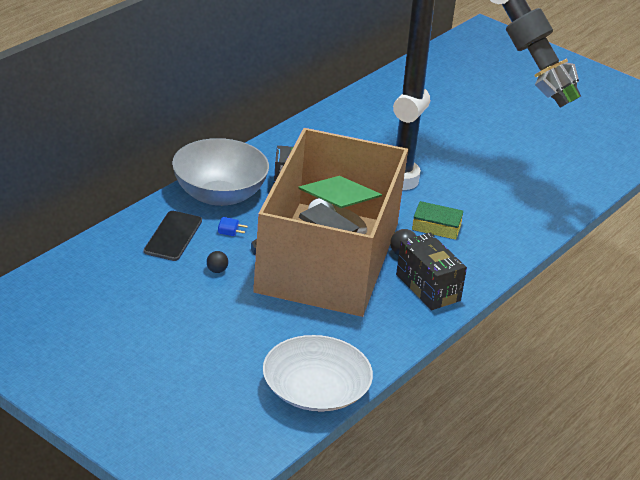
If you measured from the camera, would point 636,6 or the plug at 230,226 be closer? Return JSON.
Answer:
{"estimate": "plug at 230,226"}
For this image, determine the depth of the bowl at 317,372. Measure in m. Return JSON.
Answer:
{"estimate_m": 2.27}
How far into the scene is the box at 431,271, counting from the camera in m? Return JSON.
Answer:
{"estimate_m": 2.40}
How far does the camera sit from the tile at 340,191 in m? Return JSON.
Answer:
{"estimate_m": 2.51}
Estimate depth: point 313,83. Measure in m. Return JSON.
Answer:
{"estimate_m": 3.10}
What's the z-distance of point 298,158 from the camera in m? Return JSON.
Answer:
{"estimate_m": 2.56}
